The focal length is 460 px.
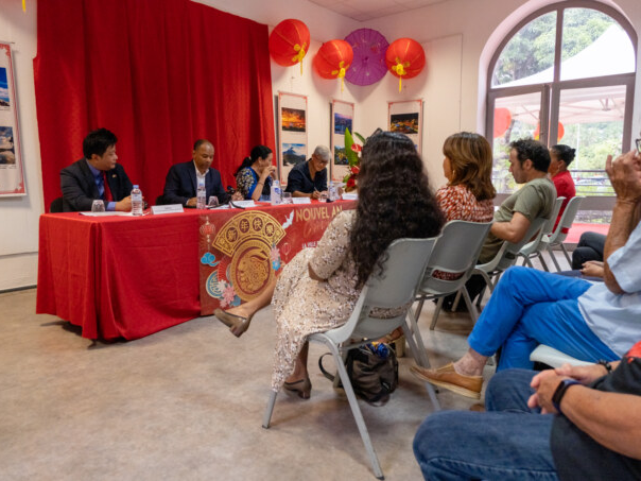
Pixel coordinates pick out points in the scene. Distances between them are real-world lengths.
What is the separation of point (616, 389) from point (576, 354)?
2.27 ft

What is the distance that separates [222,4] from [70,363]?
14.1ft

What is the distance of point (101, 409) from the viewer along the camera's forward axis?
76.3 inches

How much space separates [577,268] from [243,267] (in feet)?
7.83

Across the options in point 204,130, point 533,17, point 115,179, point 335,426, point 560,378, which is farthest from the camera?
point 533,17

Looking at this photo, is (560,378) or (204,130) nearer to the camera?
(560,378)

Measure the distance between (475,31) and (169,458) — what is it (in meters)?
6.31

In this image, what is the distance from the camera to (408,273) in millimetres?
1636

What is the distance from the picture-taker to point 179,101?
15.7 ft

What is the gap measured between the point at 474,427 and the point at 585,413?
0.20 metres

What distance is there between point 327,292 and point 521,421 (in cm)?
95

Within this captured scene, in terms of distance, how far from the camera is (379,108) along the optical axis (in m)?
7.11

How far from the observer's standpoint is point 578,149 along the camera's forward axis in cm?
595

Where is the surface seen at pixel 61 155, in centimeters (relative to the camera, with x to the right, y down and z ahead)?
(-226, -74, 400)

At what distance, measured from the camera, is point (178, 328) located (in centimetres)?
296

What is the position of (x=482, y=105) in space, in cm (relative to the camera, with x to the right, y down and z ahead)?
(225, -188, 637)

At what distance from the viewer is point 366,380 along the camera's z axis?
1.99m

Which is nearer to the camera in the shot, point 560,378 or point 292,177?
point 560,378

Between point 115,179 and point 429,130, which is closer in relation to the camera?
point 115,179

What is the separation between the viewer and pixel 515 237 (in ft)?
8.25

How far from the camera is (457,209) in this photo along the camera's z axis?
231cm

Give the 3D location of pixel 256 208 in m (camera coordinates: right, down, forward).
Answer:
(-0.47, -0.23, 3.35)

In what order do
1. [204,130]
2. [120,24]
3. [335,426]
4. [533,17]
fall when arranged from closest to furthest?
[335,426] → [120,24] → [204,130] → [533,17]
